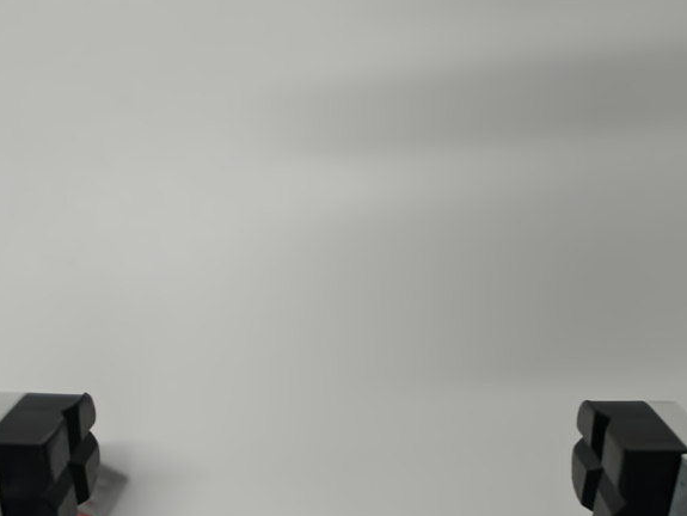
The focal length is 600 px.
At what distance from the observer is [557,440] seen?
467 millimetres

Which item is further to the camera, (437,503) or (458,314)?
(437,503)

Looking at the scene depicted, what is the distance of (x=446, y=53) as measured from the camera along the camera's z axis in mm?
414

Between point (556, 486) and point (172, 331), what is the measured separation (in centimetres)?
31.9

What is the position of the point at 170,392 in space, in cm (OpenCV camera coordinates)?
(-13.3, 10.3, 46.7)

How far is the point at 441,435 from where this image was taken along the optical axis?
468 millimetres

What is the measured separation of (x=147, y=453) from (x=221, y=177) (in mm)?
224

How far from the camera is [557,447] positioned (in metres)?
0.468

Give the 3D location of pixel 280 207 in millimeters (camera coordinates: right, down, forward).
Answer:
(-46, -37, 438)

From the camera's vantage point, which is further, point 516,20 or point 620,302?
point 620,302

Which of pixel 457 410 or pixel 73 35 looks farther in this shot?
pixel 457 410

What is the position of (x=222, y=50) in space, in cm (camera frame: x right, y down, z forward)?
(-8.3, -14.3, 41.7)

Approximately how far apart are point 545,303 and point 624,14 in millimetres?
205

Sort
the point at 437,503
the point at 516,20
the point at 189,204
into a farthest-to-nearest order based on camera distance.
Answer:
the point at 437,503 → the point at 189,204 → the point at 516,20

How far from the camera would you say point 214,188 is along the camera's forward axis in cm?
43.6

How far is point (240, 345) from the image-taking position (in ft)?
1.505

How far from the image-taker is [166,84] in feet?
1.388

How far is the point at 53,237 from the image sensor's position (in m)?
0.446

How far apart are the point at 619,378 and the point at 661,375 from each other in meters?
0.031

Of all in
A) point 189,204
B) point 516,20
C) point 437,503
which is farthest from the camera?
point 437,503

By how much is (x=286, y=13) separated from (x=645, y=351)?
0.356 meters

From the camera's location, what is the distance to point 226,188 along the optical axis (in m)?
0.436

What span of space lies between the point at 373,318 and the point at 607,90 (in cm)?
22.9
